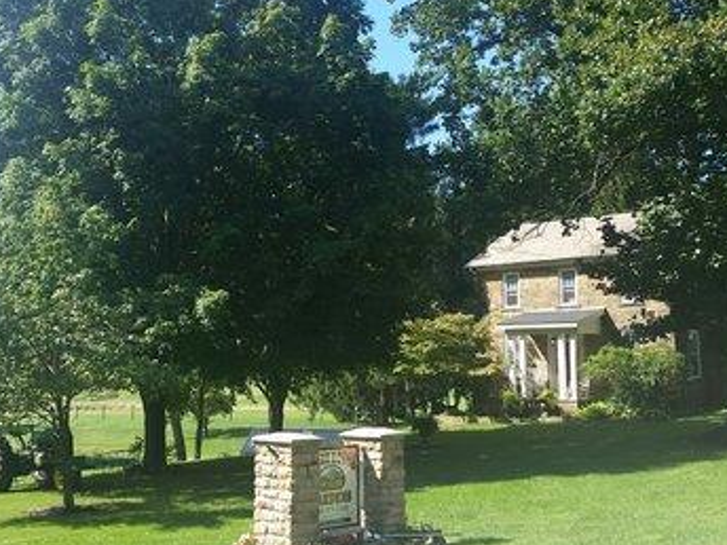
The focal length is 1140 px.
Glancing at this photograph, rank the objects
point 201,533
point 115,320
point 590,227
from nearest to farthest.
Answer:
point 201,533
point 115,320
point 590,227

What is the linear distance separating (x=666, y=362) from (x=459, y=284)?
796 centimetres

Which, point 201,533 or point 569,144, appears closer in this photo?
point 201,533

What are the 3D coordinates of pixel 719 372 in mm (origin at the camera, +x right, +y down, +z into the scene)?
(12587, 3544, 40601)

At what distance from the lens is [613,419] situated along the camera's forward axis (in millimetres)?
36529

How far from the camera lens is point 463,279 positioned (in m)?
43.1

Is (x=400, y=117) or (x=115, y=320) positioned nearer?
(x=115, y=320)

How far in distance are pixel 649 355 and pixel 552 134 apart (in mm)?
13592

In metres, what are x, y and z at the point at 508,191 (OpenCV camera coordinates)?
(3.35, -1.89, 26.40)

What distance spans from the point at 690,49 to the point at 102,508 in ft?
47.3

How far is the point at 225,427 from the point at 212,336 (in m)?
30.2

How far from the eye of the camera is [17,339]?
19443 millimetres

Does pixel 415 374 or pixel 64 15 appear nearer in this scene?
pixel 64 15

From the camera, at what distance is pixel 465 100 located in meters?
27.9

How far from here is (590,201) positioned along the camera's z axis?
91.4 feet

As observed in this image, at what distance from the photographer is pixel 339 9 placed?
2932 cm

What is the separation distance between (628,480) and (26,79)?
14732 mm

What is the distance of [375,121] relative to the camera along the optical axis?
26629 mm

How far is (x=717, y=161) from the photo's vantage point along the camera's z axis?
25.5 meters

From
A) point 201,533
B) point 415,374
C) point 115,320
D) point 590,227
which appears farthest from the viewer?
point 590,227

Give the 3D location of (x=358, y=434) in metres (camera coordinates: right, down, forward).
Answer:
(-0.07, 2.07, 14.66)

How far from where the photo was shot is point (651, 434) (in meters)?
28.8

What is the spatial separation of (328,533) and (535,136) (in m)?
14.3
